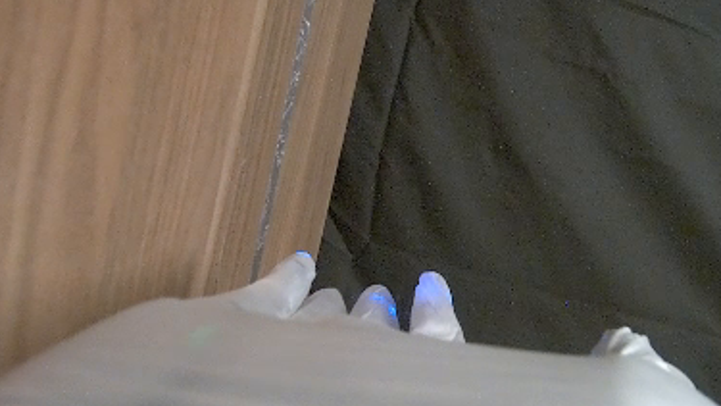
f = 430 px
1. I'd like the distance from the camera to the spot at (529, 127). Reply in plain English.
The camera is separated from the spot at (529, 127) by 57.0 cm.
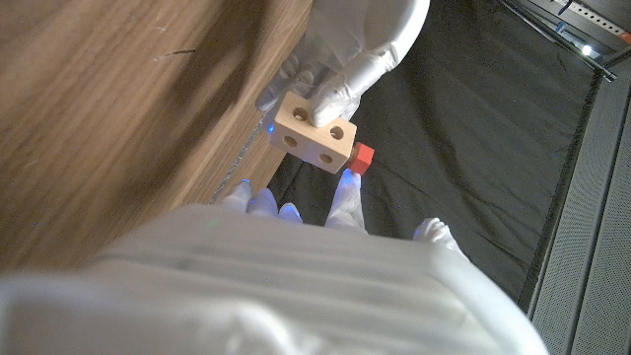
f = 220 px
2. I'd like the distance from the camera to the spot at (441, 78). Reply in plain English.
The camera is separated from the spot at (441, 78) by 75.6 cm.
